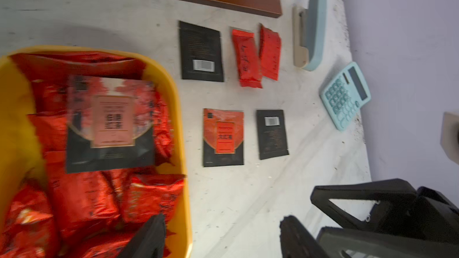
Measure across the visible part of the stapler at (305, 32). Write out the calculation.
True span ≈ 6.8 cm
Edge pixels: (293, 32), (325, 33)
Span in the image = √((325 − 293)² + (33 − 32)²) = 32 px
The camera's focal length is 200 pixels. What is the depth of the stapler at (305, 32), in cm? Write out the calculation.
Depth = focal length × true span / span in the image = 200 × 6.8 / 32 = 42.5 cm
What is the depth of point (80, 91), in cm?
19.5
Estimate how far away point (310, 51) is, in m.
0.428
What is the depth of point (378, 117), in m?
0.580
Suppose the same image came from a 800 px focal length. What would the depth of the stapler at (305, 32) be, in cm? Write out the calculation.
Depth = focal length × true span / span in the image = 800 × 6.8 / 32 = 170.0 cm
